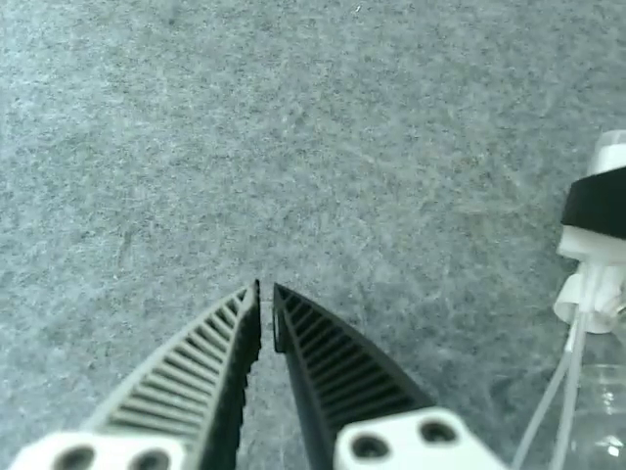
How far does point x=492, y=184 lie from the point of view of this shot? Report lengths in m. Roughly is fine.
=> 0.20 meters.
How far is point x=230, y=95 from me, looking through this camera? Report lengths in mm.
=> 219 millimeters.
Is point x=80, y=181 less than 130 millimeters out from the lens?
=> No.
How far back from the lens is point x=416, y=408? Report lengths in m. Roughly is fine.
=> 0.08 meters.
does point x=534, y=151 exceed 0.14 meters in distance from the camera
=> Yes.
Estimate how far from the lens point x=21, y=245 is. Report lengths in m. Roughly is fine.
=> 0.19 meters.
